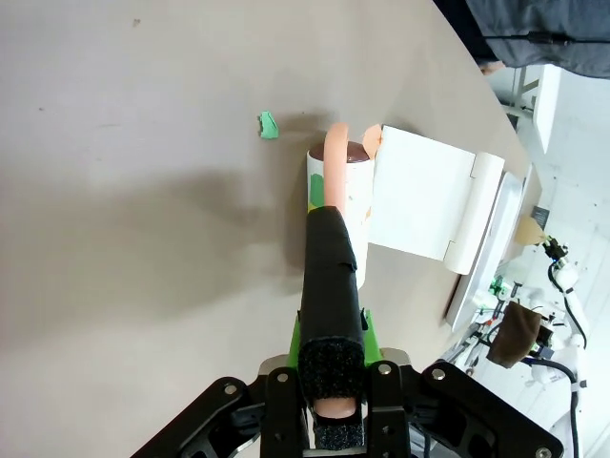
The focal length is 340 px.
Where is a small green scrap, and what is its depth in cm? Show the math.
Pixel: (268, 125)
Opposite edges: (267, 110), (270, 140)
Size in the image = sqrt((270 - 267)**2 + (140 - 110)**2) = 30 px
True size ~ 1.8 cm
Depth = focal length * true size / size in the image = 340 * 1.8 / 30 = 20.4 cm
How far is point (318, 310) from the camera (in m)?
0.119
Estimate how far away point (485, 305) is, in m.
1.984
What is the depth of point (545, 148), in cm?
132.5
